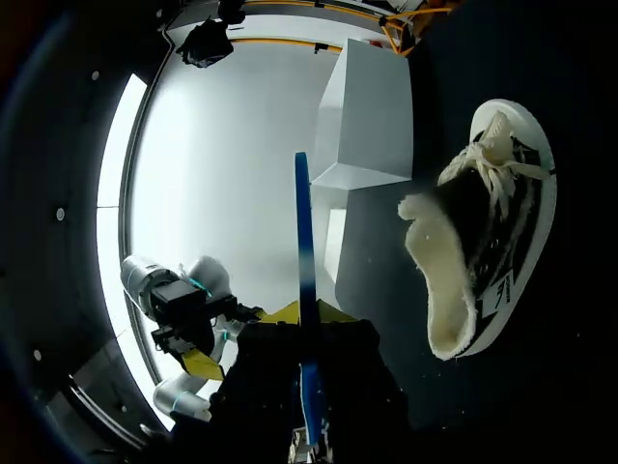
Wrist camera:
I need the actual distance from the surface at [185, 294] to the white box at [372, 116], not the on-screen one. Measure in m. Tell me briefly.
=> Close to 0.388 m.
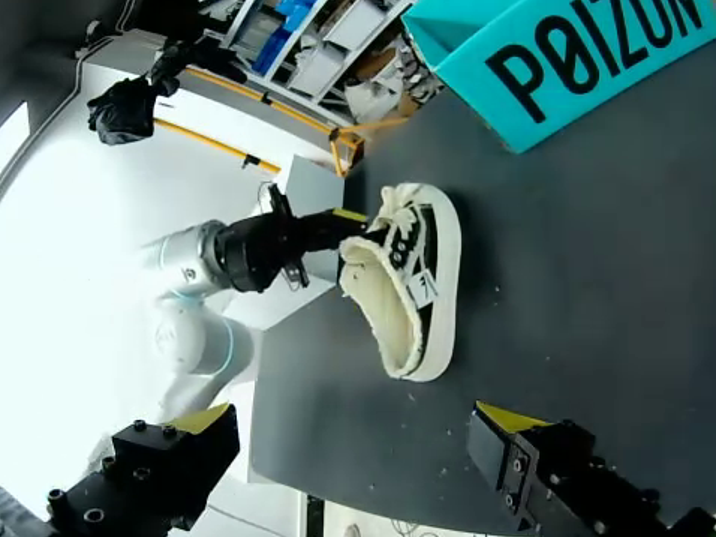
I need the actual distance from the shoe at [408, 296] to the surface at [105, 162], not the on-screen one. Measure in m. Tell me briefly.
=> Close to 2.107 m.
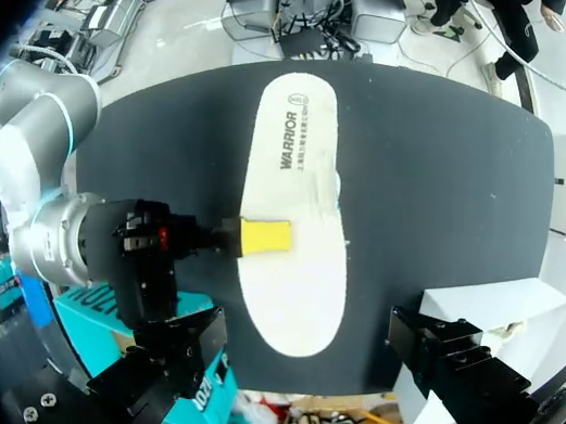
I need the actual distance from the insole at [294, 215] to the surface at [242, 170], not the on-screen one. Measure in m. Tell me briefly.
=> Close to 0.201 m.
